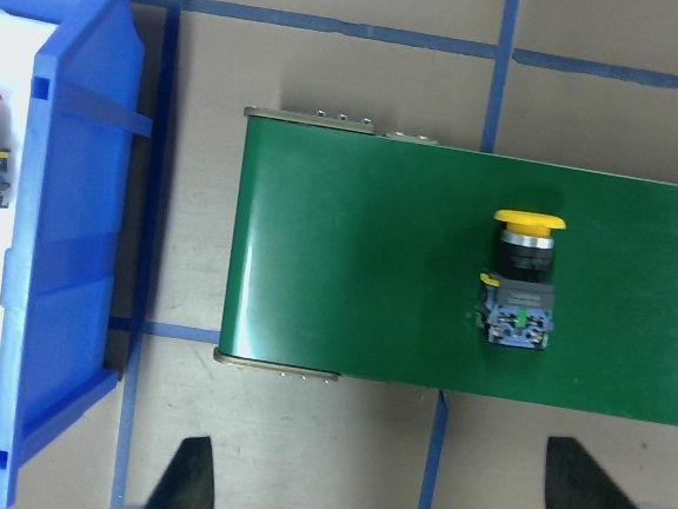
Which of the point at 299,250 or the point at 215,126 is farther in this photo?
the point at 215,126

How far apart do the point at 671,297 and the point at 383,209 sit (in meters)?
0.19

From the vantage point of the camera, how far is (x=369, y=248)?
342 mm

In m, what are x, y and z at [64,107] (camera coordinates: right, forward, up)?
(-0.141, 0.279, 0.075)

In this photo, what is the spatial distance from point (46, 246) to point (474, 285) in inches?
9.88

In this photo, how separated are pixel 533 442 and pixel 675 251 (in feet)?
0.59

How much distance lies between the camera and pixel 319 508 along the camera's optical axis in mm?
430

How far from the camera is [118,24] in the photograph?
34.1 cm

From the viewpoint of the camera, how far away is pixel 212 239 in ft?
1.34

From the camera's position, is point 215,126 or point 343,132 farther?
point 215,126

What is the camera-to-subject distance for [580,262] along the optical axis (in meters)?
0.34

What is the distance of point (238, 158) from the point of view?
0.40 metres

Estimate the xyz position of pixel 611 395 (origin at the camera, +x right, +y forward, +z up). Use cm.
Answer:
(17.4, 34.9, -9.0)

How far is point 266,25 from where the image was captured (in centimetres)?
39.5

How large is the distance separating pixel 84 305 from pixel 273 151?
6.49 inches

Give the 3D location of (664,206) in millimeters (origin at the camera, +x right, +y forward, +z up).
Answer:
(202, 337, 30)

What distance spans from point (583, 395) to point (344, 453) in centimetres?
18.2

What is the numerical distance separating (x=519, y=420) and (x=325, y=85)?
0.29m

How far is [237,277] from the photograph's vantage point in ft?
1.13

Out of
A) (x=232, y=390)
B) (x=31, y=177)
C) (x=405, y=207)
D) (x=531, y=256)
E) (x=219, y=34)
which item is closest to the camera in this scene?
(x=31, y=177)

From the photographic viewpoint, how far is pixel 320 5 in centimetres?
39.4

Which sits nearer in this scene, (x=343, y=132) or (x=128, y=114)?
(x=343, y=132)

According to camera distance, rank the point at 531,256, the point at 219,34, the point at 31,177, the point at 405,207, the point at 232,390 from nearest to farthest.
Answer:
the point at 31,177
the point at 531,256
the point at 405,207
the point at 219,34
the point at 232,390
